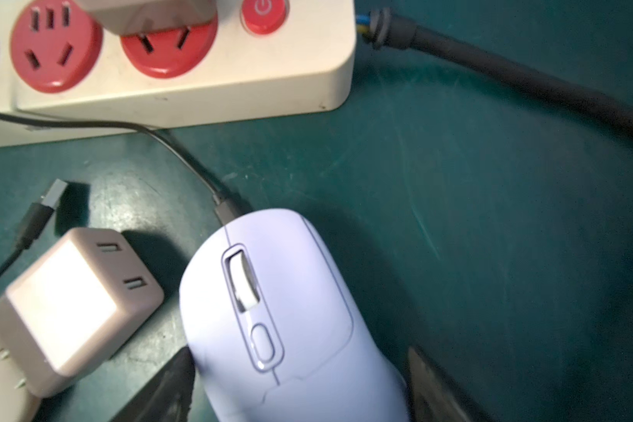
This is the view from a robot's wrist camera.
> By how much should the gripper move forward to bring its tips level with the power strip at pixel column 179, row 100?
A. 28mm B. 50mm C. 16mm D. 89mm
B.
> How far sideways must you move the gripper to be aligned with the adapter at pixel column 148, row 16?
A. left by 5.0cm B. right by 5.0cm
A.
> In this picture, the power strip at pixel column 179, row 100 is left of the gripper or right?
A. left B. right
A.
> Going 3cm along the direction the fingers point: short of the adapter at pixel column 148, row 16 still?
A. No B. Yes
B.
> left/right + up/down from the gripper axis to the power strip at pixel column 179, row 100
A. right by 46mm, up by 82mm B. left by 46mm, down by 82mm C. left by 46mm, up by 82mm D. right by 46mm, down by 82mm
C.
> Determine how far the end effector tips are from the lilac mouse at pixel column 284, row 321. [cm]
2.7cm.
